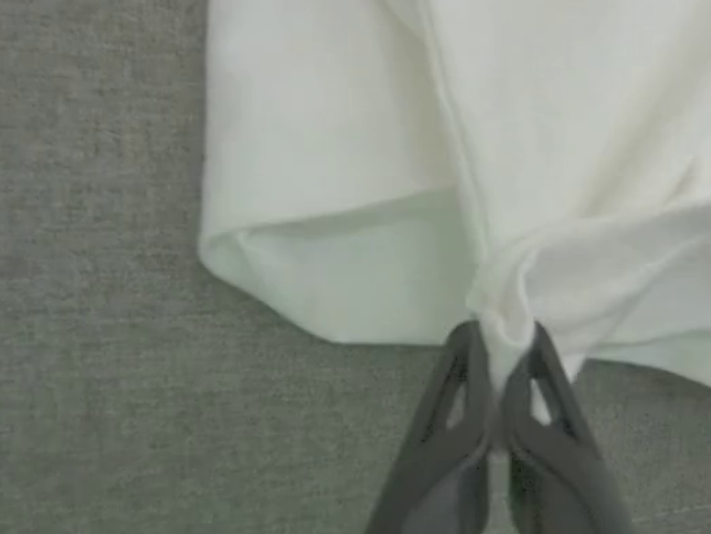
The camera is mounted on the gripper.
**Question:** Give me the depth of the spot at <408, 107>. Report lengths in mm.
**Answer:** Around 155 millimetres.

**Question:** The spot at <154, 267> is how far from the camera, in mm?
**Answer:** Around 144 millimetres.

**Question:** Identify the one closer to the camera: the spot at <32, 436> or the spot at <344, 55>.
**Answer:** The spot at <32, 436>.

